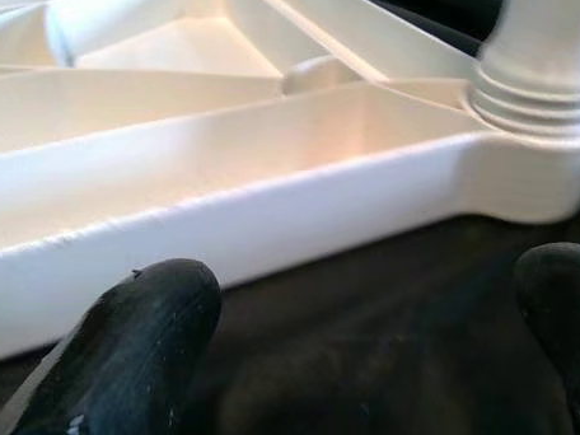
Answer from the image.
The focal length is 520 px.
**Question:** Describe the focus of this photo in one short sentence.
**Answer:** The photo is somewhat soft and blurry.

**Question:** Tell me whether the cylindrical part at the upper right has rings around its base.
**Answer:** Yes, it has rings.

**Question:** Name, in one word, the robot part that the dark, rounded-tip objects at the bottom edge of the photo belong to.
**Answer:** Gripper

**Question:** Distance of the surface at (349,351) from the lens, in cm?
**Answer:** 13.0 cm

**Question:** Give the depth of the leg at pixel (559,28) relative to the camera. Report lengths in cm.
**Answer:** 13.9 cm

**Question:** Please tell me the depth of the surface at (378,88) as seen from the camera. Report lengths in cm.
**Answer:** 18.1 cm

